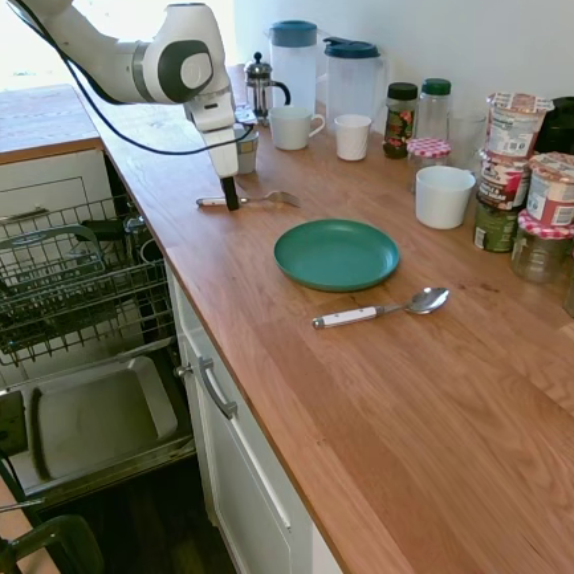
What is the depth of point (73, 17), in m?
0.690
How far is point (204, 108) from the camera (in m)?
0.820
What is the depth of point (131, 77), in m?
0.735
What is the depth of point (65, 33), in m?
0.683
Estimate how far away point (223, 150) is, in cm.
82.0
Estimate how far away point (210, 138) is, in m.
0.812
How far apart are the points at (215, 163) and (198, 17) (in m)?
0.215
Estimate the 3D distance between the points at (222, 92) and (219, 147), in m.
0.094
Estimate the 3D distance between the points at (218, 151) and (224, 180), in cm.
8.5
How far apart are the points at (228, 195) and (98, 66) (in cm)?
28.9
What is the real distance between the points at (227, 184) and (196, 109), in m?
0.142
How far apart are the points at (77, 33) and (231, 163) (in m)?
0.278
